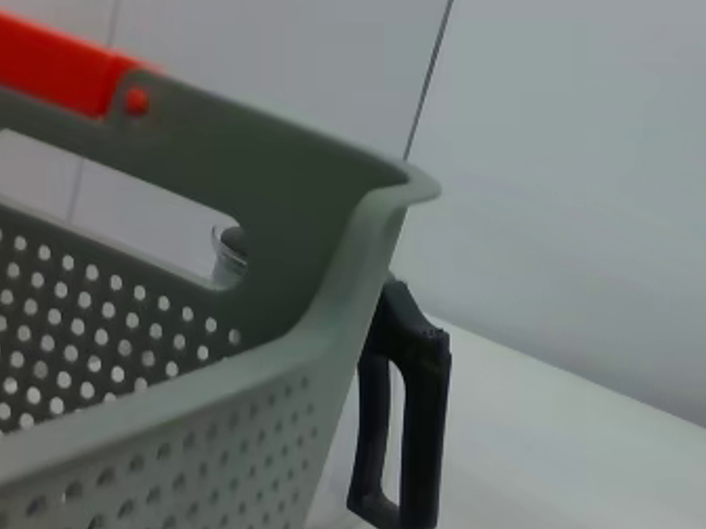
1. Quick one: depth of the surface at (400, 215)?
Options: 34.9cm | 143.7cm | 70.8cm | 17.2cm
34.9cm
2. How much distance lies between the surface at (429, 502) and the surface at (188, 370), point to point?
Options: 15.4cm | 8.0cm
15.4cm
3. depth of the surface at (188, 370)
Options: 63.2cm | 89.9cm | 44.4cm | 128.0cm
44.4cm
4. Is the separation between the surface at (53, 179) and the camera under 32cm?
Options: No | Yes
No
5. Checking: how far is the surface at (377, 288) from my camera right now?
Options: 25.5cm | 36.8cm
36.8cm
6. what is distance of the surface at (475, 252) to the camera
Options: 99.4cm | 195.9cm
99.4cm
